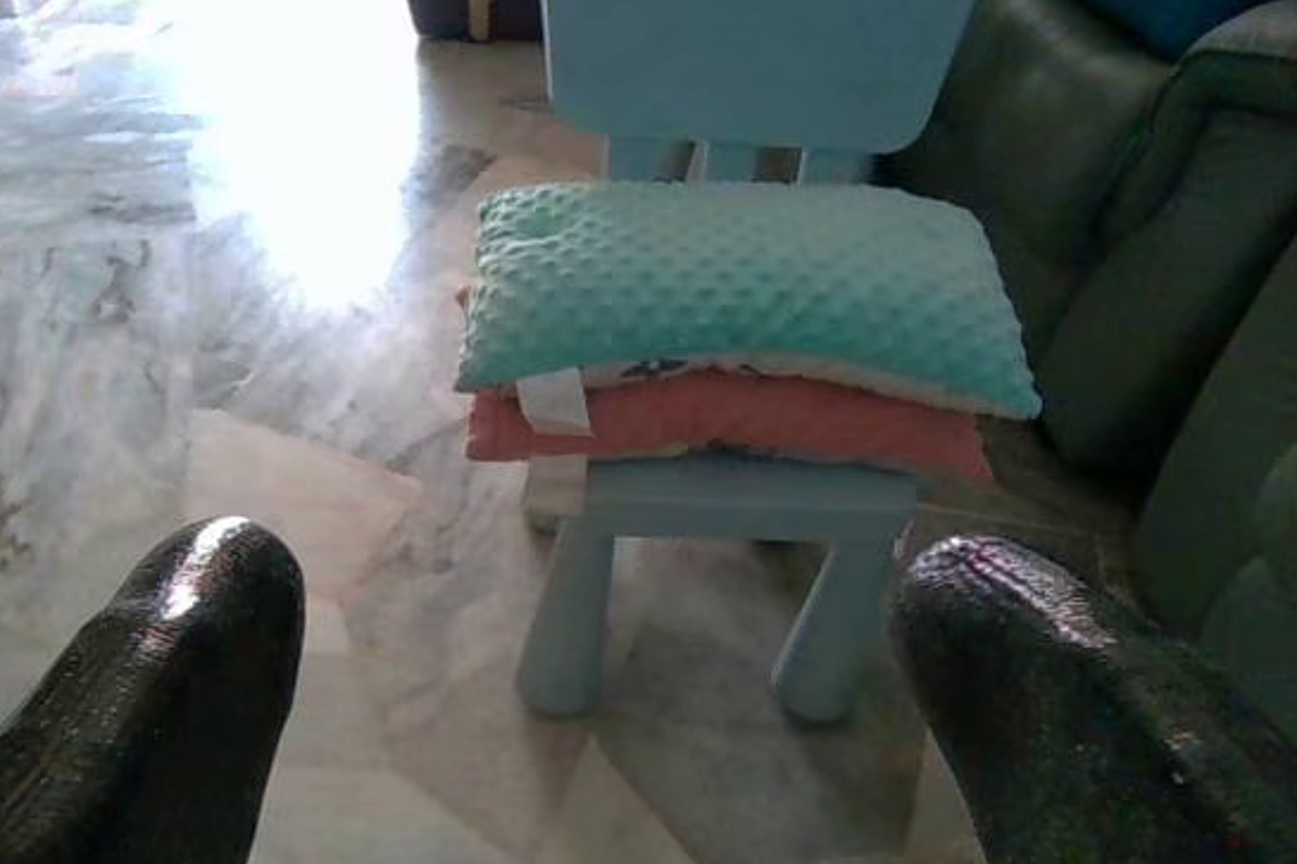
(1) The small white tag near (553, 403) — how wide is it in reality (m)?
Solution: To fit around the small white tag near (553, 403), the fingers should spread 0.047 m.
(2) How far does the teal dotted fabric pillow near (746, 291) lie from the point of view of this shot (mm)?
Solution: Looking through the camera, the teal dotted fabric pillow near (746, 291) is about 718 mm away.
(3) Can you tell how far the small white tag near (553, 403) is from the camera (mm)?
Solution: Along the camera's viewing axis, the small white tag near (553, 403) is 733 mm out.
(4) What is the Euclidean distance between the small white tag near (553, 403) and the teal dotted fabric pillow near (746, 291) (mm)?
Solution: The teal dotted fabric pillow near (746, 291) lies at a distance from the small white tag near (553, 403) of about 166 mm.
